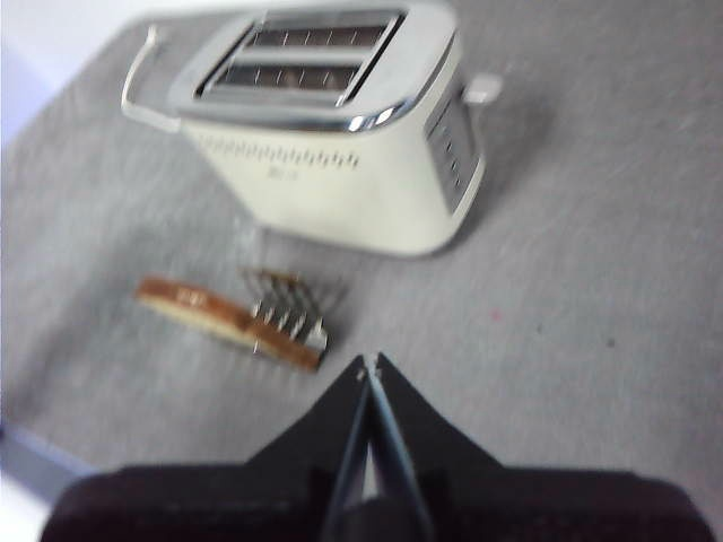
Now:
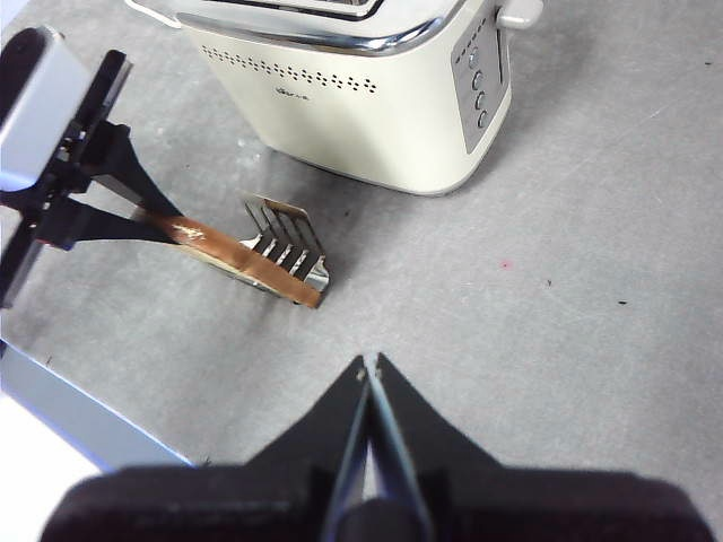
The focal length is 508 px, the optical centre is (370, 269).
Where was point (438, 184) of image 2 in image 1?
[425, 244]
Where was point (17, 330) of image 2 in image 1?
[16, 418]
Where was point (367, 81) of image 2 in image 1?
[350, 157]
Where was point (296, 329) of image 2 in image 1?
[296, 393]
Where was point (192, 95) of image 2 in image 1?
[190, 184]
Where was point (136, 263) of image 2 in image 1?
[135, 343]
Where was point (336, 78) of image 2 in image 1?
[322, 156]
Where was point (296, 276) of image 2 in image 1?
[296, 340]
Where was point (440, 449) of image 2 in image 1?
on the gripper
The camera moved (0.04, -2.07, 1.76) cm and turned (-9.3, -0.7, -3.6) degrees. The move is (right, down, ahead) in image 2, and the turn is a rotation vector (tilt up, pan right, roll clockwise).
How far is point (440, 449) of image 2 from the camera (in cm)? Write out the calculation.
In image 1: it moves with the camera, so can't triangulate
Depth ~ 8.3 cm
